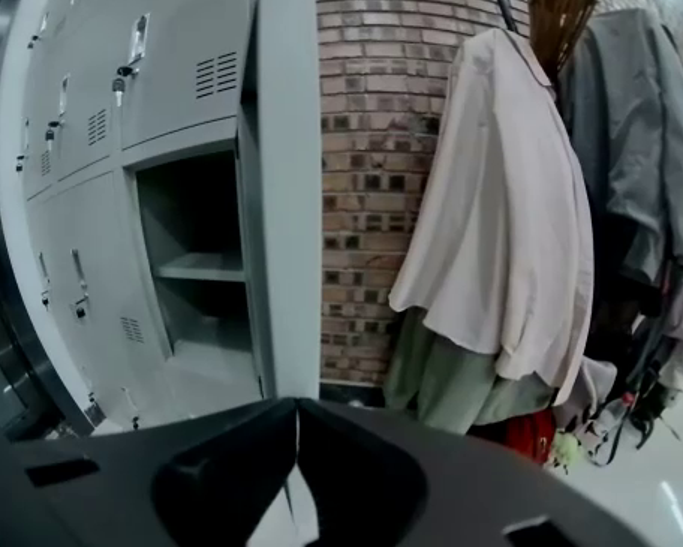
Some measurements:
From where this photo was taken, how far away is the surface at (453, 89) in millimeters? Answer in JSON.
Answer:
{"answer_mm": 412}
What is the depth value of the surface at (228, 107) in millimeters? Answer in JSON.
Answer:
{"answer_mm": 238}
Checking: how far is the surface at (322, 366) from my camera right now in millimeters? Answer in JSON.
Answer:
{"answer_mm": 888}
How far does the camera sit from the brick wall located at (397, 81) in millimeters? Answer in JSON.
Answer:
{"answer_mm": 564}
Depth to the surface at (475, 185), please. Give it in millimeters. Answer in JSON.
Answer:
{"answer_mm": 397}
What depth would a depth sensor at the camera report for the surface at (489, 165) in millimeters? Answer in JSON.
Answer:
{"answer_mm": 355}
Tell me how far into the scene the surface at (450, 315) sits, measured from the camera. Give it in millimeters. Answer in JSON.
Answer:
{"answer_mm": 417}
please estimate depth for the surface at (108, 146)
Give it in millimeters. Answer in JSON.
Answer:
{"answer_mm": 246}
